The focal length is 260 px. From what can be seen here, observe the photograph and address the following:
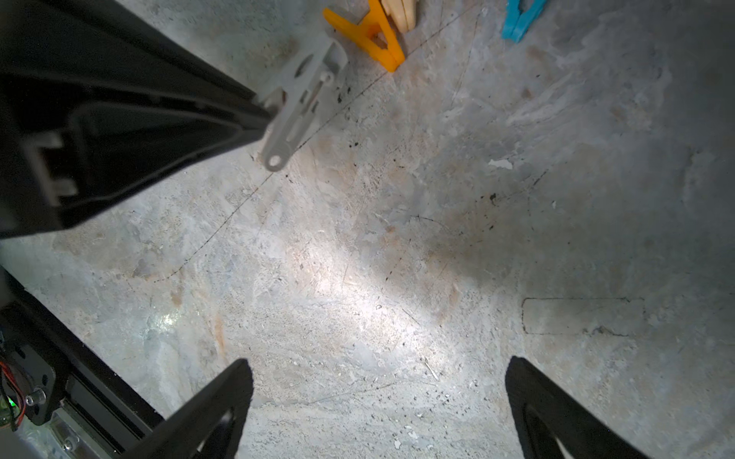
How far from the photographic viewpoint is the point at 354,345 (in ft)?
0.535

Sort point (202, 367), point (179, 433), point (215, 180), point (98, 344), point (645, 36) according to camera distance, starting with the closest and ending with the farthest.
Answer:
point (179, 433) < point (645, 36) < point (215, 180) < point (202, 367) < point (98, 344)

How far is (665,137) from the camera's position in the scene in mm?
117

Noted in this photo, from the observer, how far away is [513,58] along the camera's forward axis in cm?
12.7

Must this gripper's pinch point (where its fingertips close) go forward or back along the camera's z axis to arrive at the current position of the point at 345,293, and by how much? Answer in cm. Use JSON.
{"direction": "forward", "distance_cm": 6.6}

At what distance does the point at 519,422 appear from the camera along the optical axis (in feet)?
0.286

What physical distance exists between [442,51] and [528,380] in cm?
14.1

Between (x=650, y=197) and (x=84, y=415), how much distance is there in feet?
1.420

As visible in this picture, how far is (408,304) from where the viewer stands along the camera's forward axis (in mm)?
152

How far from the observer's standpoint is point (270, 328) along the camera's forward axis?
0.577 feet

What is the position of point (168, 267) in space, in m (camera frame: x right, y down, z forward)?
(-0.150, 0.028, 0.191)

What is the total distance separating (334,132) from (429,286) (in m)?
0.100

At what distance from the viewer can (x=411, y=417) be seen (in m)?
0.160

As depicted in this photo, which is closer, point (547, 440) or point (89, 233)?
point (547, 440)

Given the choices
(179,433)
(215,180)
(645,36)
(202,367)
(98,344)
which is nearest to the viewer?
(179,433)

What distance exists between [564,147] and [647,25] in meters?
0.056

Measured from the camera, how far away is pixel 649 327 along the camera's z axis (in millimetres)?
126

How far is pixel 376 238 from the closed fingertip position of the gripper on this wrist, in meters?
0.072

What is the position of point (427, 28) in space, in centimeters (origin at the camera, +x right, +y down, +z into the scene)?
(3.0, -9.6, 13.4)

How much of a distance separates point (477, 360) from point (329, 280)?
9.6 centimetres

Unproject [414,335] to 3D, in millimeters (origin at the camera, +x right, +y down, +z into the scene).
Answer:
(26, 60, 154)

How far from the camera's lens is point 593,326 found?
132 mm

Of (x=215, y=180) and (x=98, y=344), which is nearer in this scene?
(x=215, y=180)

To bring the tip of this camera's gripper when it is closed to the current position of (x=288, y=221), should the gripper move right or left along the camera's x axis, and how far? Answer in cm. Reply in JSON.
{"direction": "left", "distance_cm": 5.3}

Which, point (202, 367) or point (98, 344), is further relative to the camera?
point (98, 344)

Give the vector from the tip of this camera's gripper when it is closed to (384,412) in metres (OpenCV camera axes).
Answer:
(0.008, 0.059, 0.068)

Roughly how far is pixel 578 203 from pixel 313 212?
14.1 centimetres
